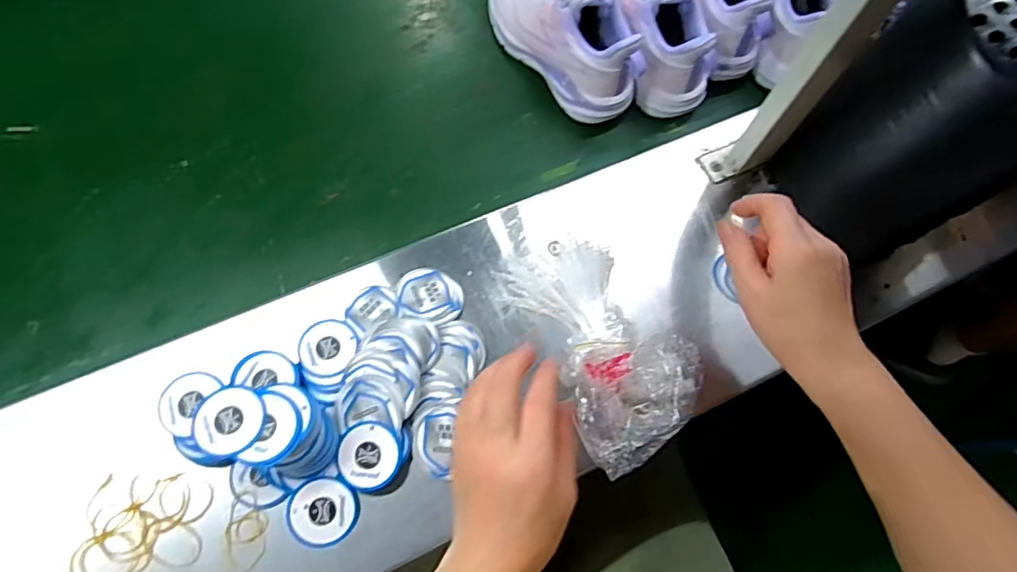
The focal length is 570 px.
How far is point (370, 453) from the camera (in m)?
0.43
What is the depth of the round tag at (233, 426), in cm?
39.6
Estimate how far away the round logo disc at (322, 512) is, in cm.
42.4
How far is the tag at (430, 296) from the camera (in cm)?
49.0
